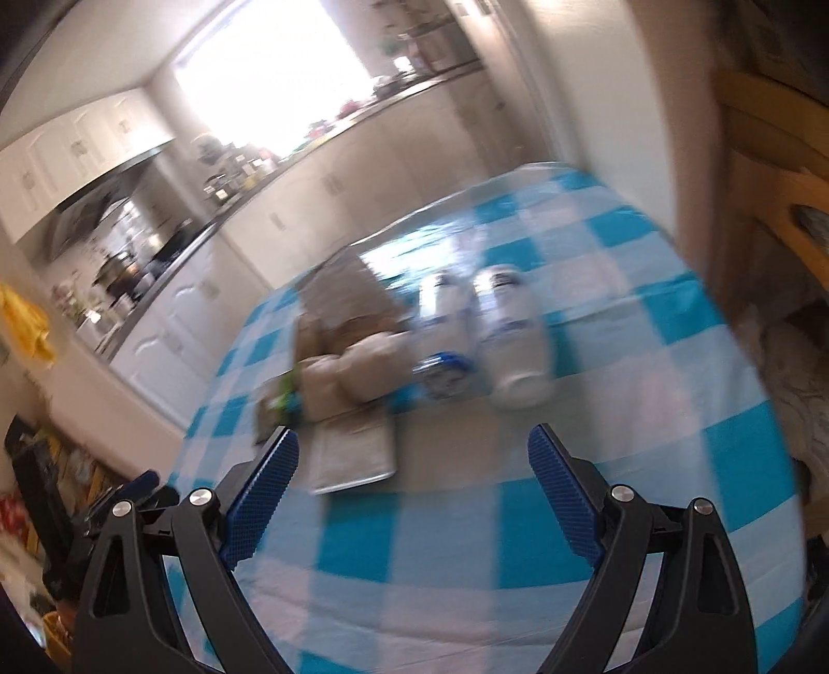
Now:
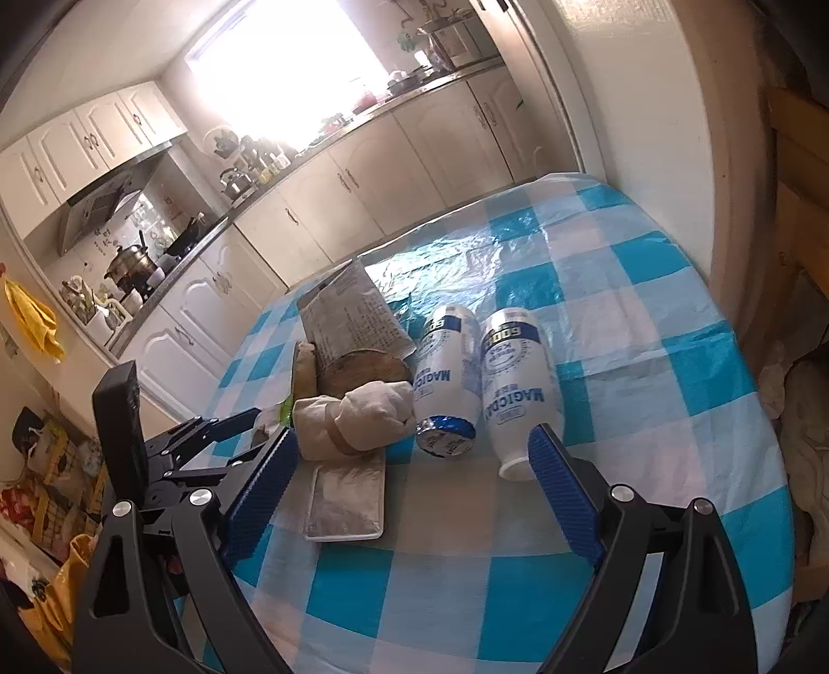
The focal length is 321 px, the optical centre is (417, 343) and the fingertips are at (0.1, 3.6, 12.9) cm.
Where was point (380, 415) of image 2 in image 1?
[386, 357]
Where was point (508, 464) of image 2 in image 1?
[504, 383]
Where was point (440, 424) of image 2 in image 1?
[440, 360]
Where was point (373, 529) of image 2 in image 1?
[381, 471]
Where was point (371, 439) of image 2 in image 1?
[377, 383]
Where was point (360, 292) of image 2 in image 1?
[356, 270]
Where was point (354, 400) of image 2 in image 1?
[361, 348]
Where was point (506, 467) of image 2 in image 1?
[503, 385]
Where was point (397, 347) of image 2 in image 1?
[393, 313]
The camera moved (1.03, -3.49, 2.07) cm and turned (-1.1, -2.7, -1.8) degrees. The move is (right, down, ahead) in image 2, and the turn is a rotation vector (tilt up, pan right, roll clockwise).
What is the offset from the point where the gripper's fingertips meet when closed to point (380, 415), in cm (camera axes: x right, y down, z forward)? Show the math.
Match in image 1: (386, 357)
Lens distortion: small
With the camera's turn undone = (386, 357) rotated by (1.1, 2.7, 1.8) degrees = (401, 350)
Shift in y = 350 - 415 = -65 px
Pixels from centre = 350 - 343 = 7 px
Depth = (focal length * move down - pixels from centre * move ahead) / shift = (321 * (-3.49) - 7 * 2.07) / (-65) = (-1120.29 - 14.49) / (-65) = -1134.78 / (-65) = 17.5 cm
Right of the camera = (x - centre x) * depth / focal length = (380 - 417) * 17.5 / 321 = -2.0 cm
Down from the camera = (y - centre y) * depth / focal length = (415 - 343) * 17.5 / 321 = 3.9 cm
Offset = (right, down, depth) - fingertips = (-2.0, 3.9, 17.5) - (0.1, 3.6, 12.9) = (-2.1, 0.3, 4.6) cm
Between the fingers? no
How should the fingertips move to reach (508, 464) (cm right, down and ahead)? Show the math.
Match in image 1: (504, 383)
Lens distortion: too large to triangulate
Depth by eye: about 13.8 cm
Right of the camera: about 4.2 cm
Down from the camera: about 5.6 cm
Offset = (right, down, depth) - fingertips = (4.2, 5.6, 13.8) - (0.1, 3.6, 12.9) = (4.1, 2.0, 0.9) cm
Between the fingers? no
